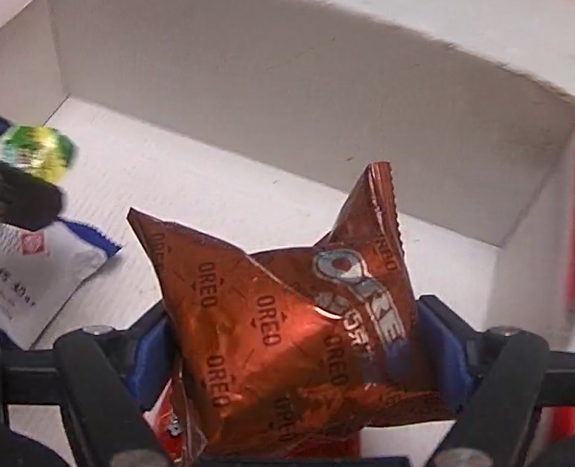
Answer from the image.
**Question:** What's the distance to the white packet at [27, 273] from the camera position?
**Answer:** 23.1 centimetres.

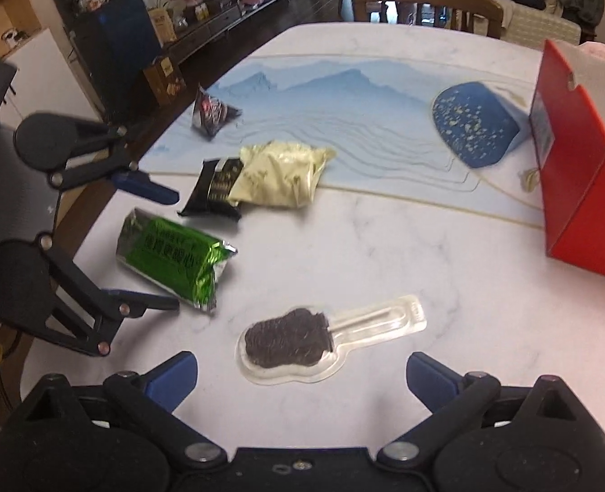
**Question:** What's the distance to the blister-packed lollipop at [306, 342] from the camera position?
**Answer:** 19.9 centimetres.

